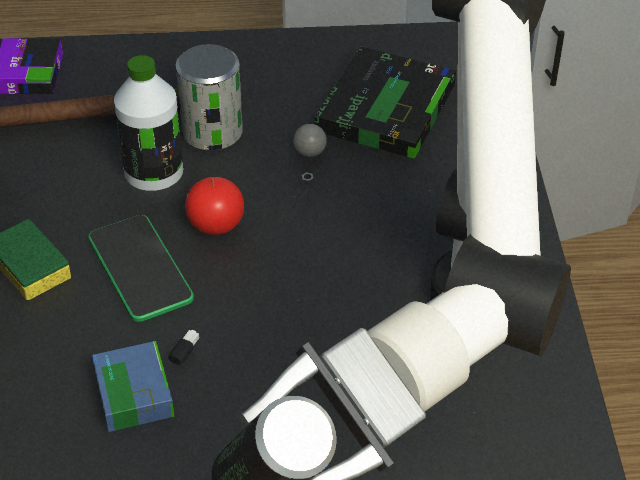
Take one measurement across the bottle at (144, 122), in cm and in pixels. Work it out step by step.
Physical size ~ 6.7 cm
Endpoints: (118, 126), (178, 118)
Size in the image = sqrt((178 - 118)**2 + (126 - 118)**2) = 61 px
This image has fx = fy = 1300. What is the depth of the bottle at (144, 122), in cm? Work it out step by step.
Distance from the camera = focal length * physical size / size in the image = 1300 * 6.7 / 61 = 142.8 cm
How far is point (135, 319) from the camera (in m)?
1.37
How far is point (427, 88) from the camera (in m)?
1.61
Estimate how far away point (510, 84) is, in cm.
98.9
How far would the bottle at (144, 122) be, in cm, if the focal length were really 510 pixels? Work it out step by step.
Distance from the camera = focal length * physical size / size in the image = 510 * 6.7 / 61 = 56.0 cm
